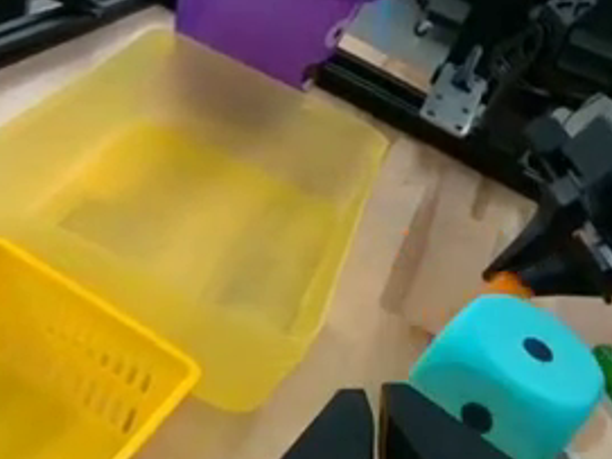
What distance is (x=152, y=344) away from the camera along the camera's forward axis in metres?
0.304

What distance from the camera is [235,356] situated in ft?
1.110

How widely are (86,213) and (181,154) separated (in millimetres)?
113

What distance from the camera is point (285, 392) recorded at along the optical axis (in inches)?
15.43

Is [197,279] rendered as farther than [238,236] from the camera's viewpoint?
No

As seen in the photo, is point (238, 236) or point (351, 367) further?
point (238, 236)

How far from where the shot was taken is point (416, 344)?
46.6 centimetres

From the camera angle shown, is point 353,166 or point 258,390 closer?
point 258,390

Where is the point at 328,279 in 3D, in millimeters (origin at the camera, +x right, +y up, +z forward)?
(12, -28, 402)

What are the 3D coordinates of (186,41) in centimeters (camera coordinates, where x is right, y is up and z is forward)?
(-8.6, 13.4, 53.8)

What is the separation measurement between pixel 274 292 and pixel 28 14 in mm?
316

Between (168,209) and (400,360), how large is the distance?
178mm

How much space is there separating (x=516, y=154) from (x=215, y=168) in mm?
321

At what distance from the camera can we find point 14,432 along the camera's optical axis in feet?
1.021

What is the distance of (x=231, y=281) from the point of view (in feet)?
1.469

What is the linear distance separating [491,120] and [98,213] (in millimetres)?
408

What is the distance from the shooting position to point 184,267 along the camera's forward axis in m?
0.440

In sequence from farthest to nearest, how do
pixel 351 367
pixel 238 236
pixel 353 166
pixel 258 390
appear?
pixel 353 166, pixel 238 236, pixel 351 367, pixel 258 390

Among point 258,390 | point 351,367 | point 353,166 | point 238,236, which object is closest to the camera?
point 258,390

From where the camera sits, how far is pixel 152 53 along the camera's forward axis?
0.527 m

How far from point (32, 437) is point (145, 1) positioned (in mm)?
498

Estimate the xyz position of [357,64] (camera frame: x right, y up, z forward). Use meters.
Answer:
(0.054, 0.172, 0.787)

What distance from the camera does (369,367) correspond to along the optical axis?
0.432 metres
